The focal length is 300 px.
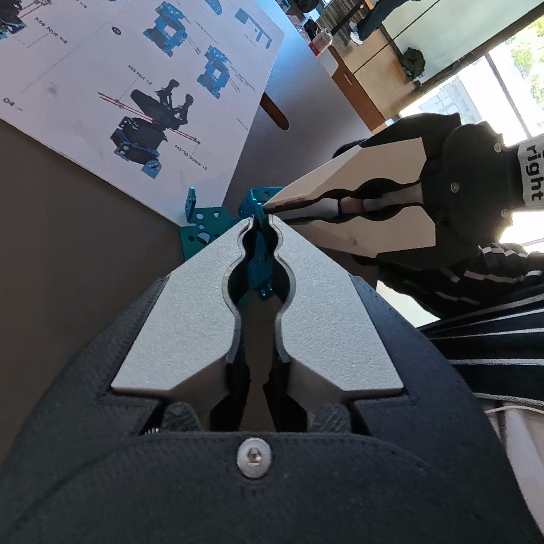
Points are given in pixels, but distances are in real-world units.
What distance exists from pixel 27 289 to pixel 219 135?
0.145 meters

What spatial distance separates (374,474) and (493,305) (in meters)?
0.298

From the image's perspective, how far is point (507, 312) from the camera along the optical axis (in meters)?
0.268

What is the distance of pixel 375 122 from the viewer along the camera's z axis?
98.43 inches

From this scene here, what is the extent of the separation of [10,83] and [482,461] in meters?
0.198

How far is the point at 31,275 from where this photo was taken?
4.37 inches

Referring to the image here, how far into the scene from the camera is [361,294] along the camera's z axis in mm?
90

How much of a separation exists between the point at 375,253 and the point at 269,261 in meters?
0.062

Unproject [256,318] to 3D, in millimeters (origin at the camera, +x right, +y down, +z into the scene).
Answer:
(-9, 25, 178)

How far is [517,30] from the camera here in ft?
6.404

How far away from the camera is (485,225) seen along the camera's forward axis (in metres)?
0.185

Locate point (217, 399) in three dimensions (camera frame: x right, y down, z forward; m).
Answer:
(-0.014, 0.031, 0.078)

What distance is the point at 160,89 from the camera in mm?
174

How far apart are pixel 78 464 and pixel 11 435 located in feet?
0.221

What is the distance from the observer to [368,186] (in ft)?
0.568

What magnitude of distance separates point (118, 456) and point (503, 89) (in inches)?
145.89

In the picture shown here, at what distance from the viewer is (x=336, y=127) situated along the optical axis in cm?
32.8

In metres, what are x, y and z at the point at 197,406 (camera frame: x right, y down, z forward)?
(-0.017, 0.030, 0.072)
